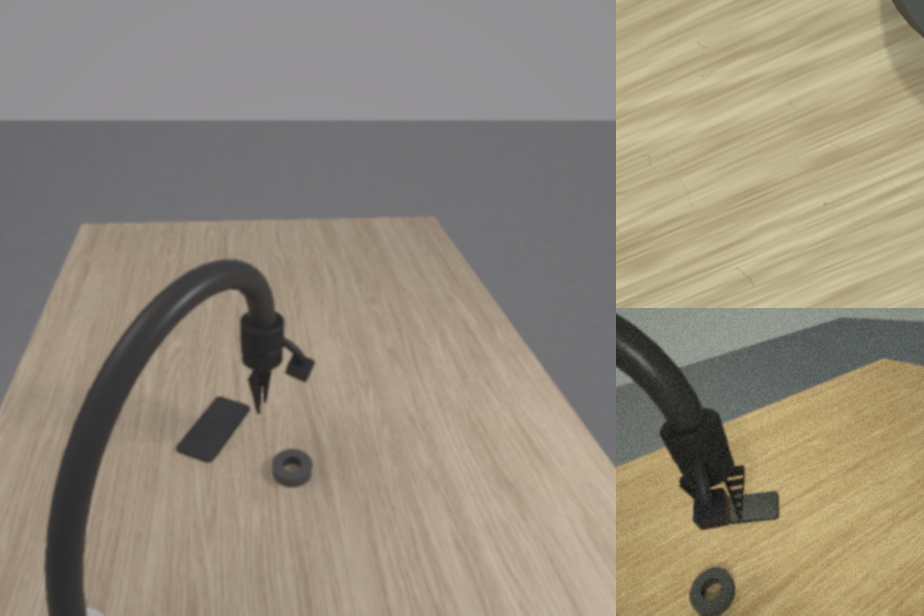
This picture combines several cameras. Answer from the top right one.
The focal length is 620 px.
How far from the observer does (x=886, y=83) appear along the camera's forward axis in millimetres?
168

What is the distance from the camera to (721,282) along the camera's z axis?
186 mm

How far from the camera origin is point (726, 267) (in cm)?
18.5

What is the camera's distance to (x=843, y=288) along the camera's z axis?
185 mm

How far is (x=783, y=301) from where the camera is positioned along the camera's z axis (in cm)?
18.7

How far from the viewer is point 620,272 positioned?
187 millimetres

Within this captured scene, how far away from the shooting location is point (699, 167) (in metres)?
0.177
